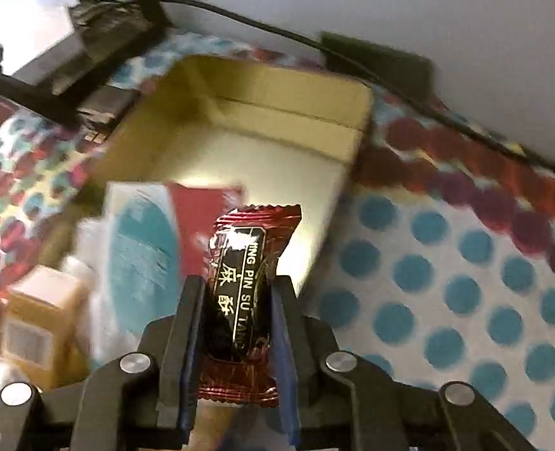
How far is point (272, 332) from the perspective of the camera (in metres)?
0.107

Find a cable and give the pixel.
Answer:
[430, 111]

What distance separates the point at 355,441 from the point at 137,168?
0.826 ft

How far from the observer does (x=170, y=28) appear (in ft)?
1.262

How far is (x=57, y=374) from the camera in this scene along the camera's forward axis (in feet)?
0.507

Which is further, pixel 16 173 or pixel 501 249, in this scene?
pixel 16 173

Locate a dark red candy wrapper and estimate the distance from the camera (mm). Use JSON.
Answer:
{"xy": [240, 297], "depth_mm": 115}

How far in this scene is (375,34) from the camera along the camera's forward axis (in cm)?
27.4

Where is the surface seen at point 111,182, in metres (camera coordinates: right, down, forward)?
(-0.112, -0.028, 0.248)

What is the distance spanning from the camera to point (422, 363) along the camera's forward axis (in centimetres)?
19.9

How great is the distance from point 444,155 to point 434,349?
133mm

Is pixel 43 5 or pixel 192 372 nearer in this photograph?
pixel 192 372

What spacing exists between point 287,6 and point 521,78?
0.655 feet

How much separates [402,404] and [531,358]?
0.169 metres

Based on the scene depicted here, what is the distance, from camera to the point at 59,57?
31.4 centimetres

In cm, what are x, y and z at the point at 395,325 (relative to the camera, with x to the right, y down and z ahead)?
(6.8, 5.7, 21.1)

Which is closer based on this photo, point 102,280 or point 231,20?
point 102,280

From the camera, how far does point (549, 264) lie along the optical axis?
0.207m

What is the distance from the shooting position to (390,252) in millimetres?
232
